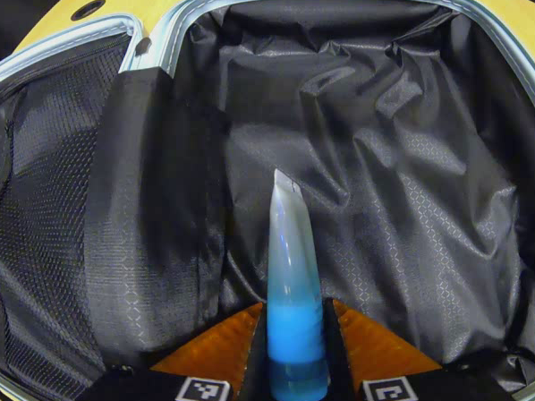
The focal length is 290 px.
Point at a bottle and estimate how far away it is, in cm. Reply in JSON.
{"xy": [299, 367], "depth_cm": 9.9}
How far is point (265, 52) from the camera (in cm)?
18.6
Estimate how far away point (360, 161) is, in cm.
16.7
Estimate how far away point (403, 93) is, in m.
0.184
